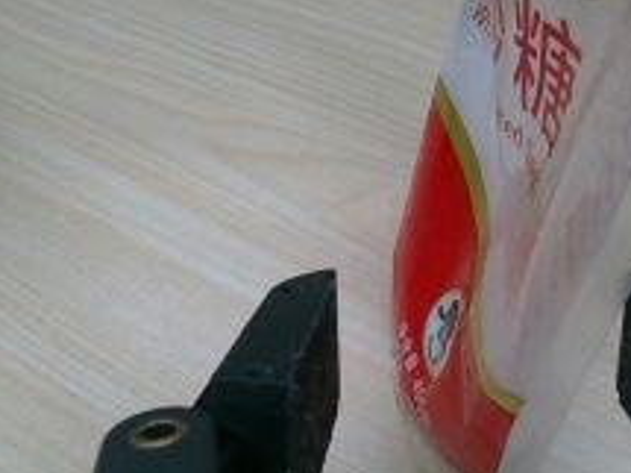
From the lens, the spot at column 292, row 342 is about 7.8 cm away.
From the camera's viewpoint, the closer of the spot at column 468, row 354 and the spot at column 71, row 459 is the spot at column 468, row 354.
From where the picture was taken, the spot at column 385, row 86 is about 29.7 cm away.
Compared with the spot at column 427, row 418, the spot at column 36, row 165 is farther from the lens by 10.4 cm.
The estimated depth of the spot at column 556, row 66 from the camera is 8.2 cm.
The 3D distance between the spot at column 71, row 459 and the spot at column 468, row 354 comes to 11.2 cm.
